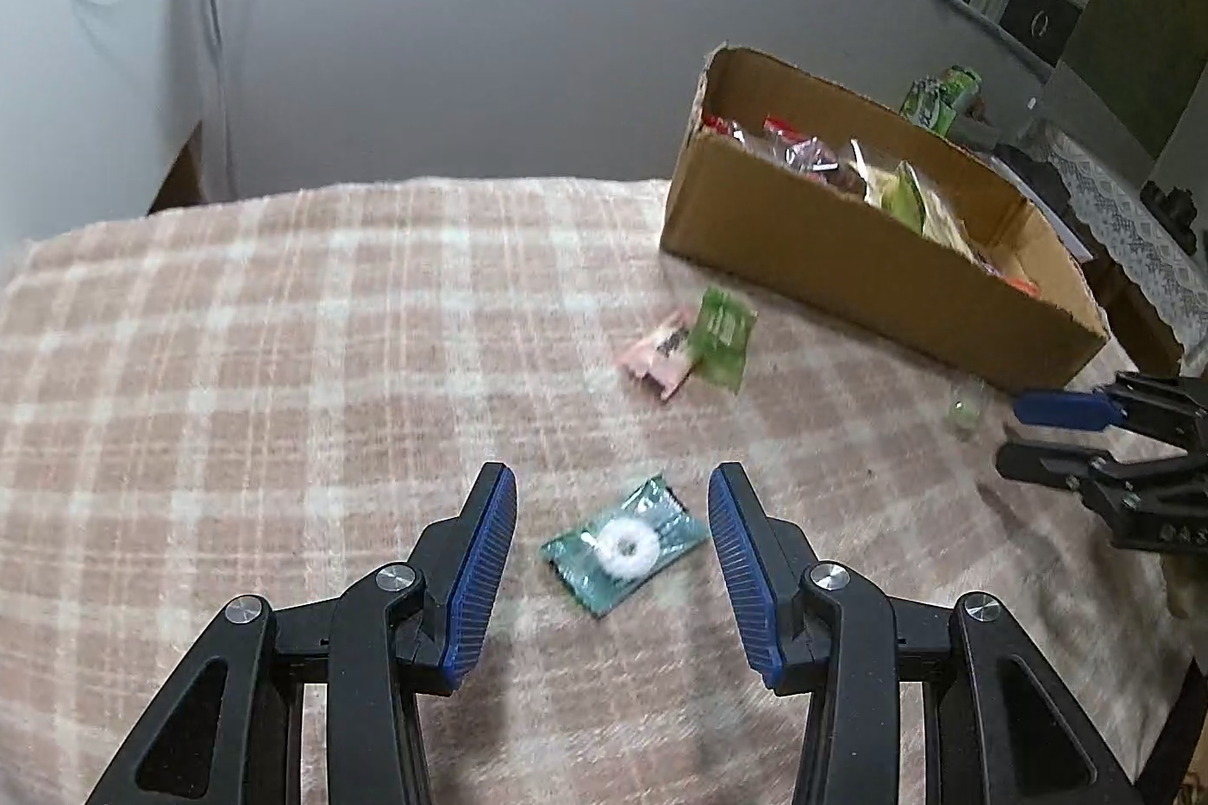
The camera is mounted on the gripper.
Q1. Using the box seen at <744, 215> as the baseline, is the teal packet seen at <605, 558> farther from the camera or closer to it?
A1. Closer

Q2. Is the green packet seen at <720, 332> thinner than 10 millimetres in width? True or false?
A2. False

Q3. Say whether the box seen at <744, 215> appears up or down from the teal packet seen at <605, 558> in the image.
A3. Up

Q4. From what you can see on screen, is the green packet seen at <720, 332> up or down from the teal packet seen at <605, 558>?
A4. Up

